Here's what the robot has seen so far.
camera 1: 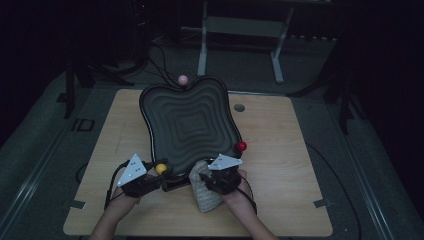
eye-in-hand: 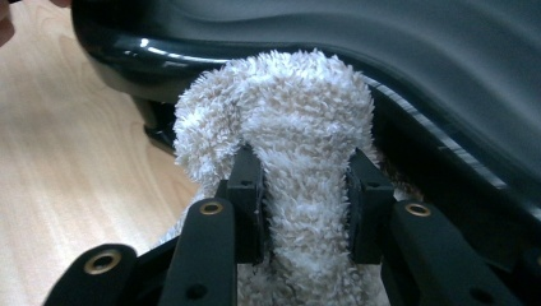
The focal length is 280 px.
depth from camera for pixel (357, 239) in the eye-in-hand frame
approximately 7.9cm
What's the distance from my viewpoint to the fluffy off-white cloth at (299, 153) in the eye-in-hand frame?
approximately 8.9cm
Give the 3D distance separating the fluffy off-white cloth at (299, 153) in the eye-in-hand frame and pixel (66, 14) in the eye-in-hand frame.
approximately 34.9cm
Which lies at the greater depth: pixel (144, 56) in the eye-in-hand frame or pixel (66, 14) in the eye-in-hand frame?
pixel (66, 14) in the eye-in-hand frame
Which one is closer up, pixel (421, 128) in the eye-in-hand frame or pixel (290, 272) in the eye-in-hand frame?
pixel (290, 272) in the eye-in-hand frame
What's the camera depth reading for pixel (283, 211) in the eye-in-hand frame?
approximately 8.6cm
